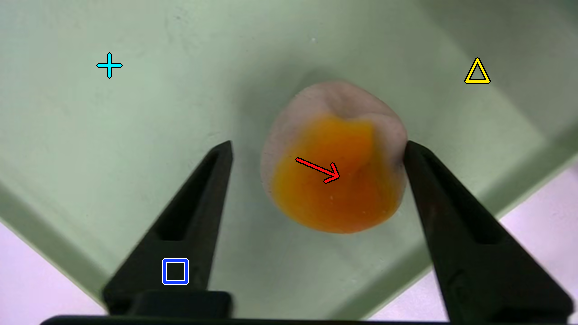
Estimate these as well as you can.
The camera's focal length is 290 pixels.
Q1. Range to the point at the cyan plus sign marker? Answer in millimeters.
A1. about 148 mm

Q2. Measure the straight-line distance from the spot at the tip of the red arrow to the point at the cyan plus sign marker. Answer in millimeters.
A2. about 130 mm

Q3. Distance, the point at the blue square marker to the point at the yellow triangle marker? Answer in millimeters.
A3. about 143 mm

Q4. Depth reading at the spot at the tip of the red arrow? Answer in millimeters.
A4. about 103 mm

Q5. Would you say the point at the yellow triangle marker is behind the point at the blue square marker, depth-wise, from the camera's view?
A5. yes

